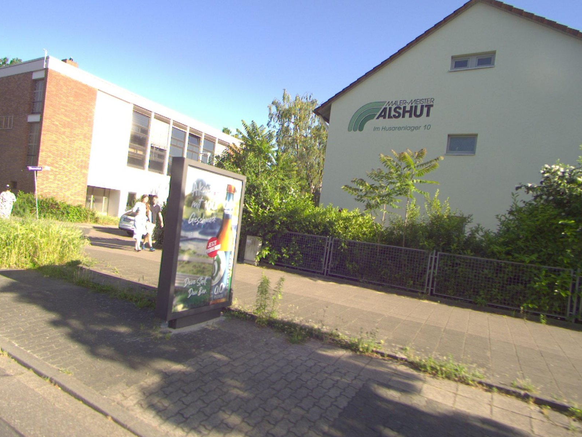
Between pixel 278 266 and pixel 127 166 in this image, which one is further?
pixel 127 166

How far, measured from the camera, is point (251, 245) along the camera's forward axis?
1010 cm

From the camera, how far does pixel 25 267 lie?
256 inches

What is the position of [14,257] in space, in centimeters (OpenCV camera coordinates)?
(-530, 72, 658)

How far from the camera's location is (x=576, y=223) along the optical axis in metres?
7.10

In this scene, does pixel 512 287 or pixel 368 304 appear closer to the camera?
pixel 368 304

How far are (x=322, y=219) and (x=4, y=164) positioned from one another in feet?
89.2

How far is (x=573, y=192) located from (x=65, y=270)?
945cm

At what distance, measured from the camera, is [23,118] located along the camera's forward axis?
24.6 meters

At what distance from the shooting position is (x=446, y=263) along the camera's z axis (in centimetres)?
832

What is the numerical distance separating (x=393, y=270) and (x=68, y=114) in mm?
25637

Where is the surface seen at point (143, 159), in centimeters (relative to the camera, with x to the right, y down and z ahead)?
(-1305, -499, 3125)

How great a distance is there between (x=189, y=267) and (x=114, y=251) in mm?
6654

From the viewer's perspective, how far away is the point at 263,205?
10.5 meters

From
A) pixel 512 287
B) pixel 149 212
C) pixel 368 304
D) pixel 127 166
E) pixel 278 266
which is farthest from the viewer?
pixel 127 166

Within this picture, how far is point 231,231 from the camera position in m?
5.09

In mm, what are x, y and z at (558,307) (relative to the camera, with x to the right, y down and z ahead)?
(5141, 1657, 7144)

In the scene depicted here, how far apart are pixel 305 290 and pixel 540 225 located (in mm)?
4914

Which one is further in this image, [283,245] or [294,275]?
[283,245]

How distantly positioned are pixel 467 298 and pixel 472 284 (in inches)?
13.1

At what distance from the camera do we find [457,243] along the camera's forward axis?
8.07 meters

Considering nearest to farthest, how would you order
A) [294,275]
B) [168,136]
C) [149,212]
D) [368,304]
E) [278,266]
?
[368,304] → [294,275] → [278,266] → [149,212] → [168,136]

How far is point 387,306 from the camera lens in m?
6.82
